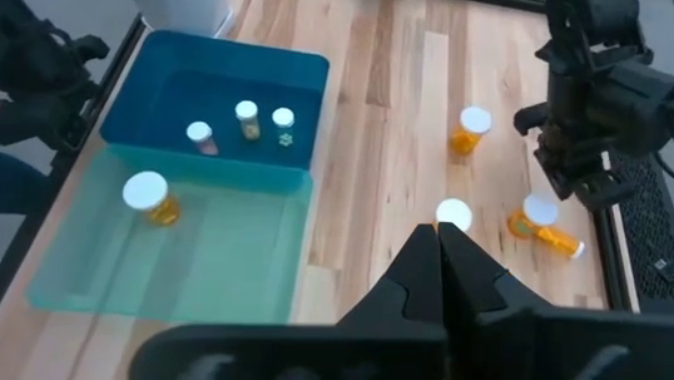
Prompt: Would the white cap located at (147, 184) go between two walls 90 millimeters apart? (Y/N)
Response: Y

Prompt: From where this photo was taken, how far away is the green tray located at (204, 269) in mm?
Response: 490

